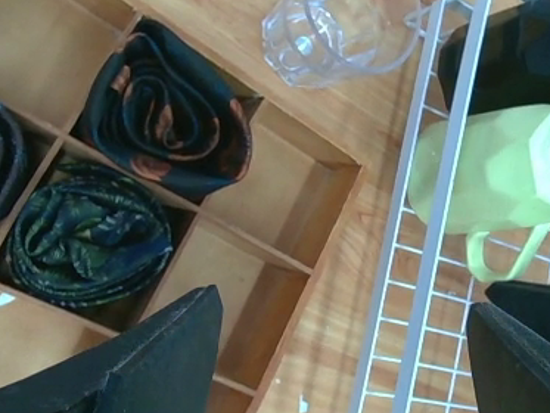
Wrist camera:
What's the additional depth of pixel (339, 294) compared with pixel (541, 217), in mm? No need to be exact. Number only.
106

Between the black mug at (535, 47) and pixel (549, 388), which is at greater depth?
black mug at (535, 47)

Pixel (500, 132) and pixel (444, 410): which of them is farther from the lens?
pixel (444, 410)

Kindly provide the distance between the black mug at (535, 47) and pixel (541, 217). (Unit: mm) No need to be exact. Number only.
107

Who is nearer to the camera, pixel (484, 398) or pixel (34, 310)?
pixel (484, 398)

